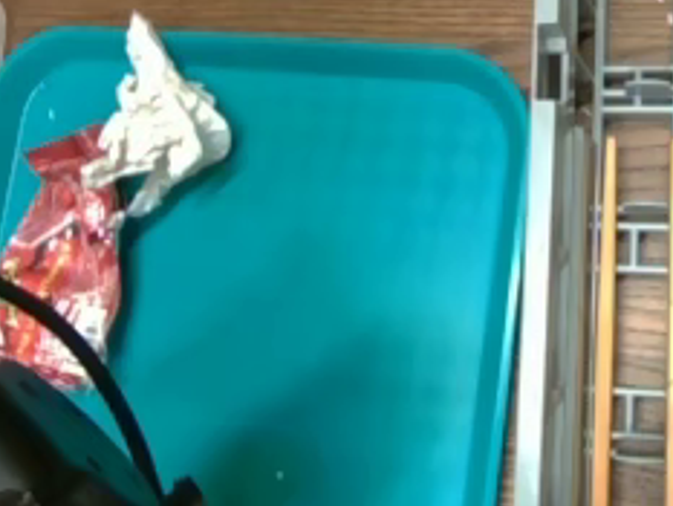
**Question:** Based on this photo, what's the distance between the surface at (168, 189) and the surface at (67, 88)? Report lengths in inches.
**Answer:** 3.9

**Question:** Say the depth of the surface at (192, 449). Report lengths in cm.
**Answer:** 48.0

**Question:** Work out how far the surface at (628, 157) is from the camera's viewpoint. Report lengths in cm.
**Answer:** 40.7

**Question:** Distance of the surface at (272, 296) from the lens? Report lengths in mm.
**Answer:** 473

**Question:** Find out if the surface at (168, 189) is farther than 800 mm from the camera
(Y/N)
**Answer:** N

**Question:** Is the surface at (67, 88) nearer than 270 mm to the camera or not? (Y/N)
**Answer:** N

